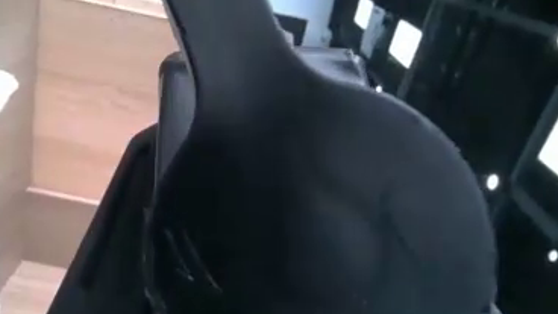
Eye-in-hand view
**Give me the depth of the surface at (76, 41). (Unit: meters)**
0.706 meters

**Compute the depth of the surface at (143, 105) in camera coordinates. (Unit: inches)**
29.4 inches

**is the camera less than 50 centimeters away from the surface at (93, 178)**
no

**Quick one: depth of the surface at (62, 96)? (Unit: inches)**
28.7 inches

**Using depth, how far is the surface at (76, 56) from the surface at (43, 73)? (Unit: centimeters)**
6.0 centimeters

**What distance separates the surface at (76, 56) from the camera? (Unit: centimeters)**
71.3 centimeters

